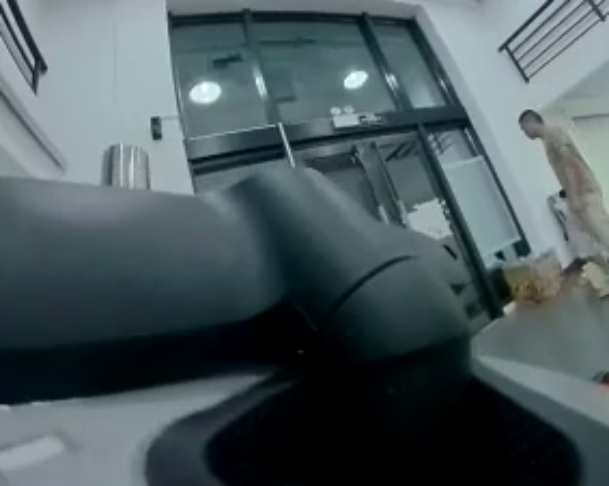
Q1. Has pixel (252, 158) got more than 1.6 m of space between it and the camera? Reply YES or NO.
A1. YES

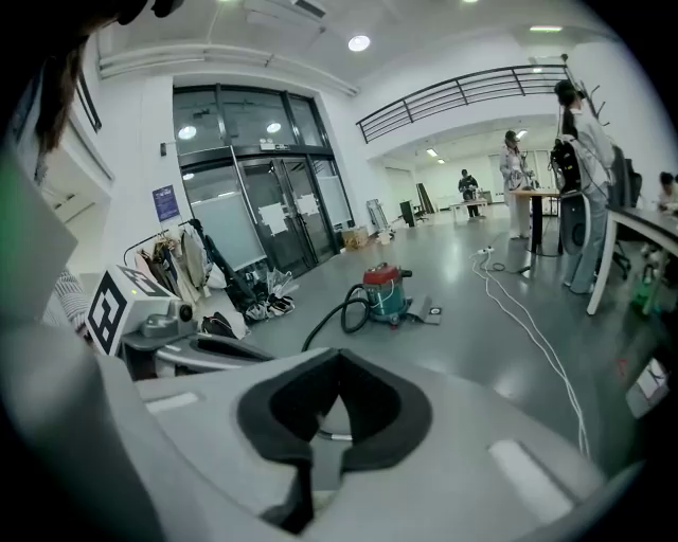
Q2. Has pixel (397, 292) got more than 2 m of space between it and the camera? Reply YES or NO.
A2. NO

